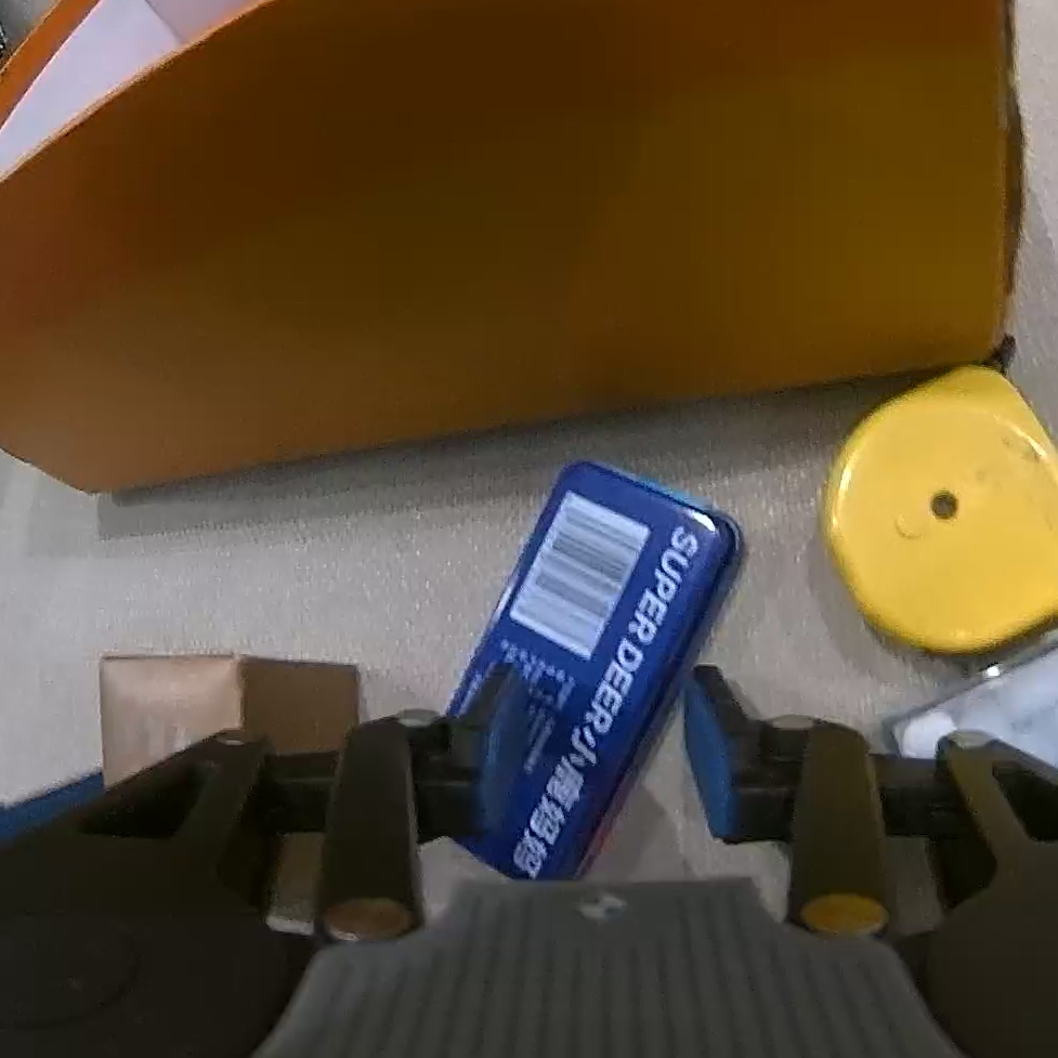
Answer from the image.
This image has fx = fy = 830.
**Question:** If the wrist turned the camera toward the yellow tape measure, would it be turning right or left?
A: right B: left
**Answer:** A: right

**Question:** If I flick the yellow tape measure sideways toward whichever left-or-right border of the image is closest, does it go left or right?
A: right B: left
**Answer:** A: right

